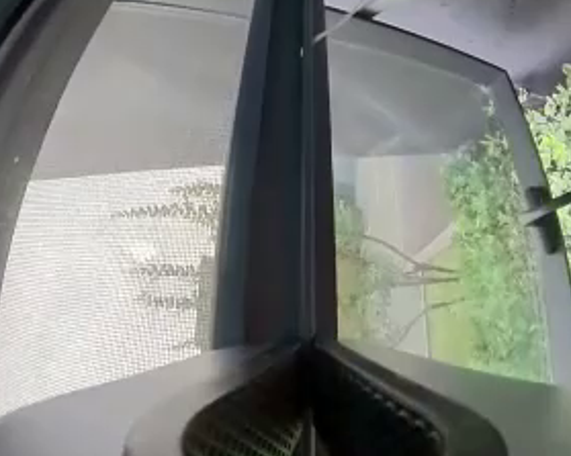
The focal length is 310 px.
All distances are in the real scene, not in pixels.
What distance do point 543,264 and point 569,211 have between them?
0.192m

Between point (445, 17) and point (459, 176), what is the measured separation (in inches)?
13.48

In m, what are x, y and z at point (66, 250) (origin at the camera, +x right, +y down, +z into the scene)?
(-0.229, 0.028, 0.296)

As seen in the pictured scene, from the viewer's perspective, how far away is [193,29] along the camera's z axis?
0.414 meters

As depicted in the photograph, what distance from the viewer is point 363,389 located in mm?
85

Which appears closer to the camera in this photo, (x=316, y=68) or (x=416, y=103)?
(x=316, y=68)

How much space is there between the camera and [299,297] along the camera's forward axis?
0.380ft

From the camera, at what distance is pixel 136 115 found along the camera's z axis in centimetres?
35.3

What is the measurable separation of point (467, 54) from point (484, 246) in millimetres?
372

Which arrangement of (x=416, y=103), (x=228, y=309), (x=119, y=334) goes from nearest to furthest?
(x=228, y=309), (x=119, y=334), (x=416, y=103)

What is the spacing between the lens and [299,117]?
12.6 centimetres

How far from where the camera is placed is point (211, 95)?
15.12 inches

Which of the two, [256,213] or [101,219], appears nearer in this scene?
[256,213]

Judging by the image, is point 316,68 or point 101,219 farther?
point 101,219

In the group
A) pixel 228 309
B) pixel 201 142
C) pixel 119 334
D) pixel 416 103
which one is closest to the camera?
pixel 228 309

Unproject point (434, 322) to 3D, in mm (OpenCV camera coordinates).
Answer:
(193, 128, 377)

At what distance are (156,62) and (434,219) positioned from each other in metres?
0.455

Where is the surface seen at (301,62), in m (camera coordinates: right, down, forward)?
(0.007, -0.078, 0.132)

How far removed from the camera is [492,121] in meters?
0.517

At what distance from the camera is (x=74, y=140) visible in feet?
1.072

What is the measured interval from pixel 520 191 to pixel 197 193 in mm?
541

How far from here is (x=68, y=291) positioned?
0.286m

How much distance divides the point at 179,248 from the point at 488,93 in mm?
655
